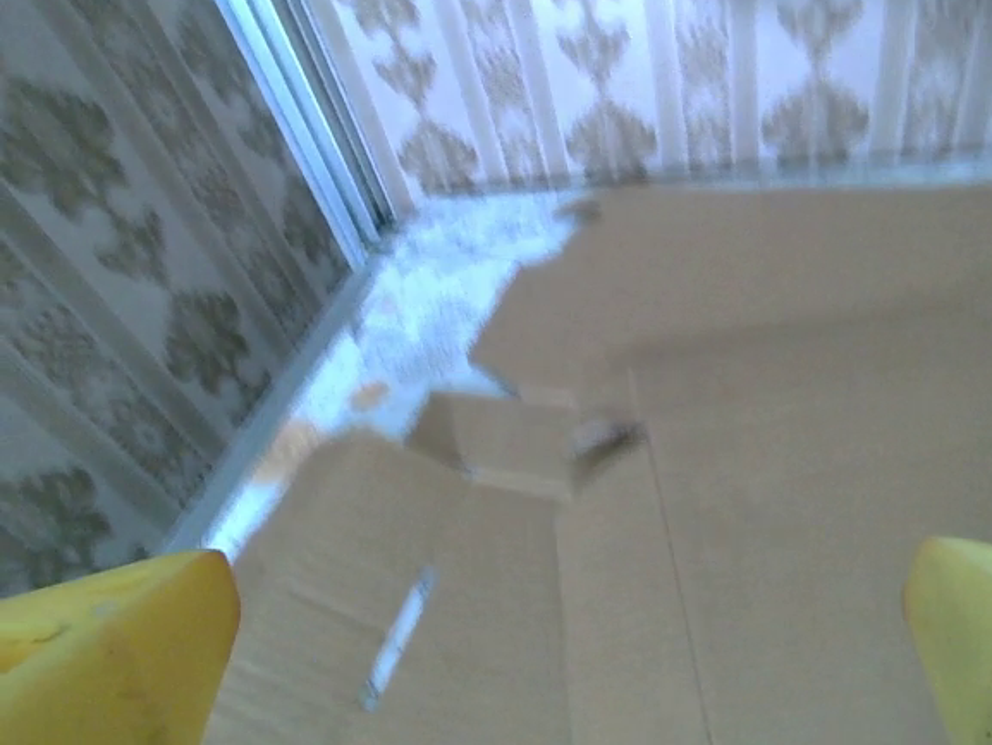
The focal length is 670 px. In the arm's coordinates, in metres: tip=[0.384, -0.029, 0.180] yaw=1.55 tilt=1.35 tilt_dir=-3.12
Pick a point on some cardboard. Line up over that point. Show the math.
Cardboard: pixel (826, 436)
Where the gripper would land: below the image
Gap right in the image ≈ 0.087 m
Gap up in the image ≈ 0.151 m
Image right, in the arm's axes = (cos(yaw), sin(yaw)) = (cos(1.55), sin(1.55)) = (0.021, 1.000)
Image up, in the arm's axes = (-sin(yaw), cos(yaw)) = (-1.000, 0.021)
Move = gap right · image right + gap up · image up = 0.087 · (0.021, 1.000) + 0.151 · (-1.000, 0.021) = (-0.149, 0.090) m
Target = tip + move = (0.384, -0.029) + (-0.149, 0.090) = (0.235, 0.061) m
Distance to move = √((-0.149)² + 0.090²) = 0.174 m
Lined up to begin with (within 0.02 m)? 0.174 ≥ 0.02, so no
